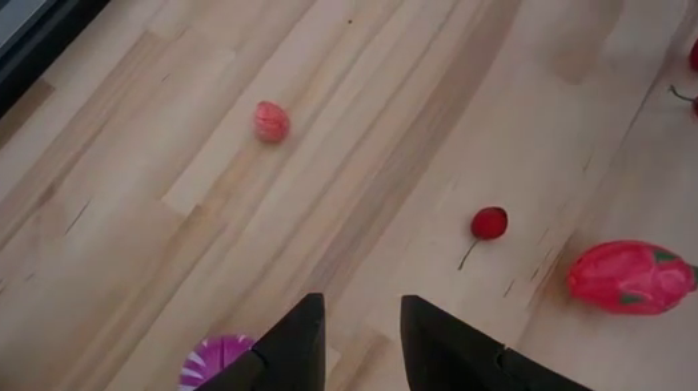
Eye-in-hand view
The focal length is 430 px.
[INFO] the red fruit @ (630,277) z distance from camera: 10.0 inches
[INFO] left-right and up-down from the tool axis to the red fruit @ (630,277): 6.8 inches right; 2.0 inches down
